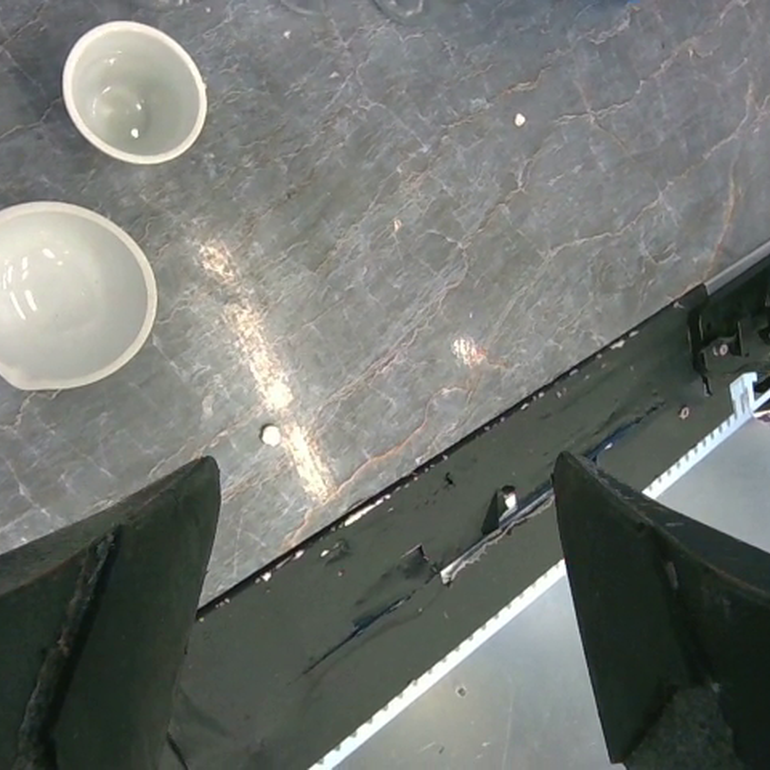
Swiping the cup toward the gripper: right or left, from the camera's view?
Right
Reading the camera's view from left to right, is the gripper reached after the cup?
Yes
